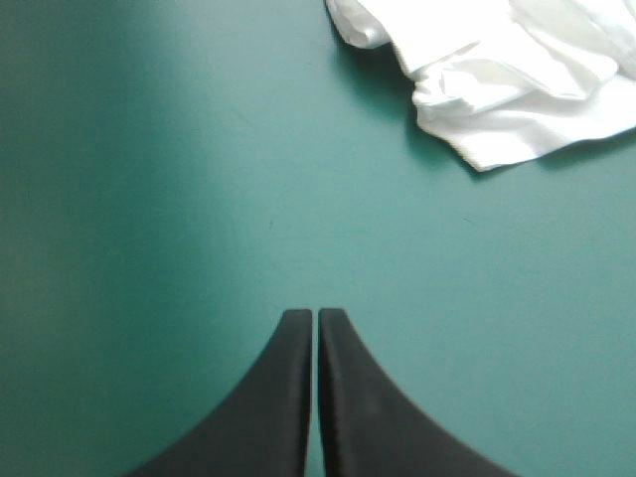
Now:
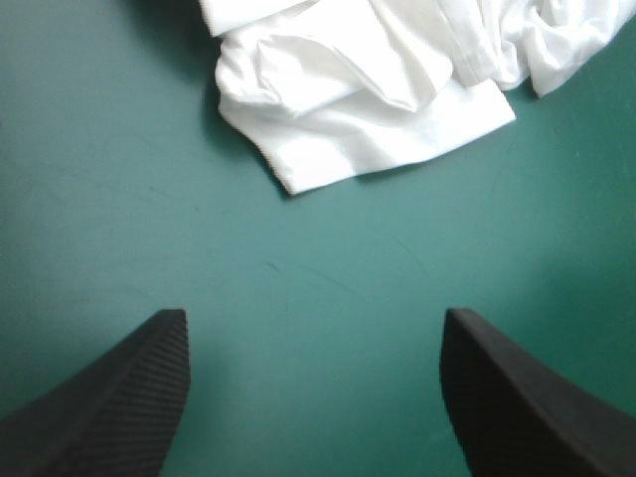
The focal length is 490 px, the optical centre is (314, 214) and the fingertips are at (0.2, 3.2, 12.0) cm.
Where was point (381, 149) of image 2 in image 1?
[555, 132]
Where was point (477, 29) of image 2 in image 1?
[631, 29]
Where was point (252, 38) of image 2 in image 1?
[436, 70]
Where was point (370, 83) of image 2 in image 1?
[536, 83]
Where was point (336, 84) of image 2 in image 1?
[508, 88]
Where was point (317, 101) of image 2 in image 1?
[493, 101]
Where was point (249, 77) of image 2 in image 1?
[435, 92]
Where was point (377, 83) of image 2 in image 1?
[543, 84]
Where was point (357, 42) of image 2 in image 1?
[521, 59]
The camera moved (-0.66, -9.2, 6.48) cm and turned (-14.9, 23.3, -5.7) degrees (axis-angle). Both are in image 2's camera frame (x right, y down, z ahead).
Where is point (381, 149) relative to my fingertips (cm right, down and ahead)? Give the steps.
Match in image 1: (555, 132)
Lens distortion: small
With the camera's turn undone = (555, 132) rotated by (14.9, -23.3, 5.7) degrees = (359, 22)
Parallax in y = 22 - 149 = -127 px
Pixels from centre = 22 - 214 = -192 px
Depth = (focal length · move down - pixels from centre · move ahead) / parallax = (490 · (-9.2) - (-192) · 6.48) / (-127) = (-4508 - (-1244.16)) / (-127) = -3263.84 / (-127) = 25.7 cm
Right of the camera = (x - centre x) · depth / focal length = (381 - 314) · 25.7 / 490 = 3.5 cm
Down from the camera = (y - centre y) · depth / focal length = (149 - 214) · 25.7 / 490 = -3.4 cm
Offset = (right, down, depth) - fingertips = (3.5, -3.4, 25.7) - (0.2, 3.2, 12.0) = (3.3, -6.6, 13.7) cm
Would the fingertips close on that exact spot? no
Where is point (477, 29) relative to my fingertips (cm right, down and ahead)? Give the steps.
Match in image 1: (631, 29)
Lens distortion: small
With the camera's turn undone = (631, 29) rotated by (14.9, -23.3, 5.7) degrees = (438, -65)
Parallax in y = -65 - 29 = -94 px
Pixels from centre = -65 - 214 = -279 px
Depth = (focal length · move down - pixels from centre · move ahead) / parallax = (490 · (-9.2) - (-279) · 6.48) / (-94) = (-4508 - (-1807.92)) / (-94) = -2700.08 / (-94) = 28.7 cm
Right of the camera = (x - centre x) · depth / focal length = (477 - 314) · 28.7 / 490 = 9.5 cm
Down from the camera = (y - centre y) · depth / focal length = (29 - 214) · 28.7 / 490 = -10.8 cm
Offset = (right, down, depth) - fingertips = (9.5, -10.8, 28.7) - (0.2, 3.2, 12.0) = (9.3, -14.0, 16.7) cm
Would the fingertips close on that exact spot? no
